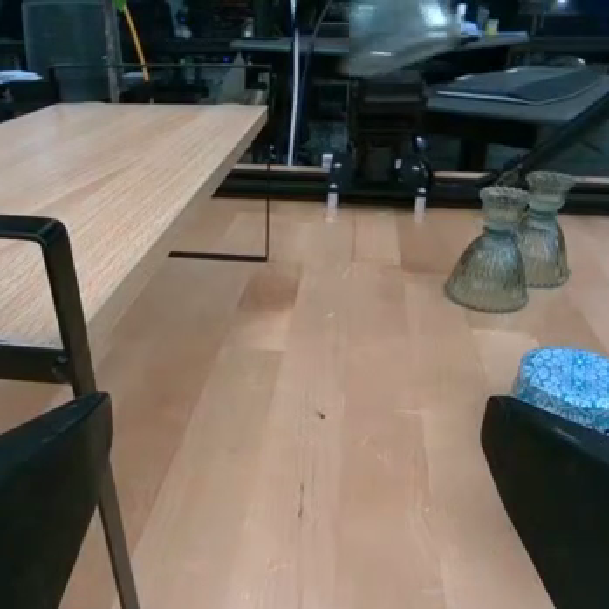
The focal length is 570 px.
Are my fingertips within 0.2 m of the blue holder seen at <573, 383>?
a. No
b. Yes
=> a.
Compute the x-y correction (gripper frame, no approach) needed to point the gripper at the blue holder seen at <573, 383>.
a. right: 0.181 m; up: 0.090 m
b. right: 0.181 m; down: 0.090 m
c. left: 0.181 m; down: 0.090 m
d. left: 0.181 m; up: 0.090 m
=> b.
